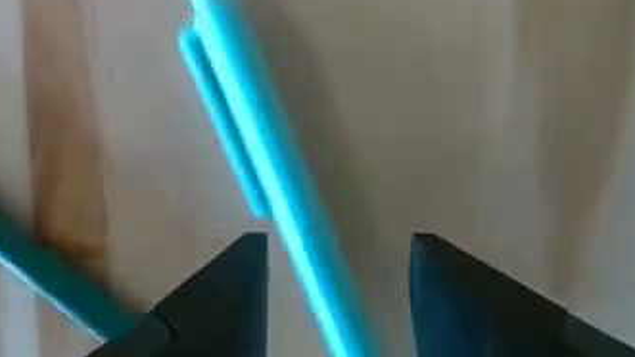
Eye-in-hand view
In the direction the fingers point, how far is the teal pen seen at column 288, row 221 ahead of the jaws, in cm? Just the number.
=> 1.1
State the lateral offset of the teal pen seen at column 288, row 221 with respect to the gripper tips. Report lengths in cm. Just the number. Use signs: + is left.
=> 1.1
